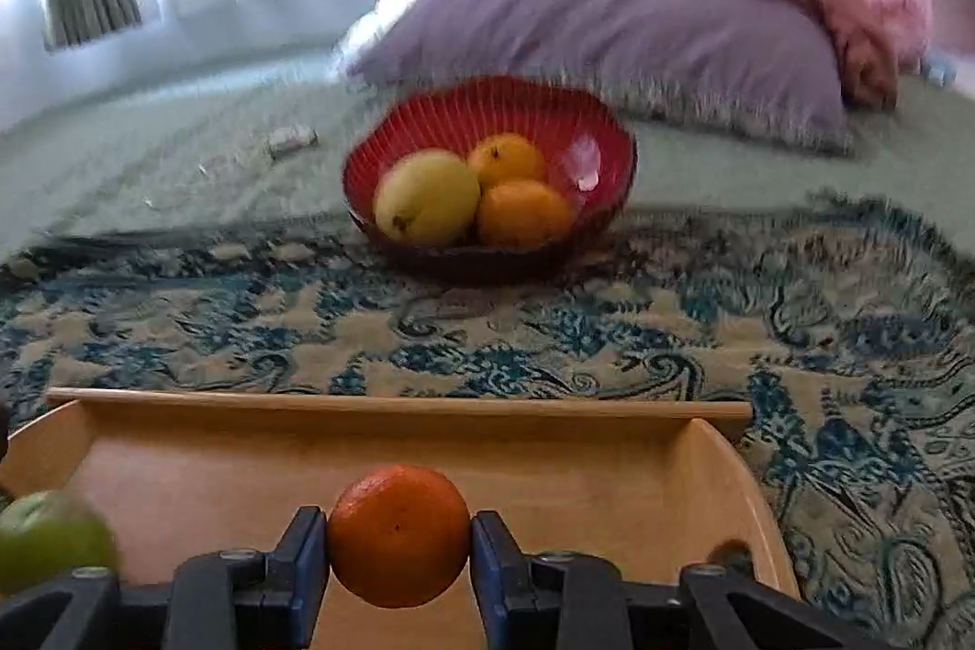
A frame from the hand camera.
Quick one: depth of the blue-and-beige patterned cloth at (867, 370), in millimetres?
318 mm
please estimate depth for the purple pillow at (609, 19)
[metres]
0.723 m
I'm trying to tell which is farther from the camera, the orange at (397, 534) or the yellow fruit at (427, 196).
the yellow fruit
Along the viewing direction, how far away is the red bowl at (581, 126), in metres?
0.500 m
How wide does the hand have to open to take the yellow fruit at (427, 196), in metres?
0.072 m
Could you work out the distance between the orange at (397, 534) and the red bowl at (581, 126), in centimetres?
44.9 cm
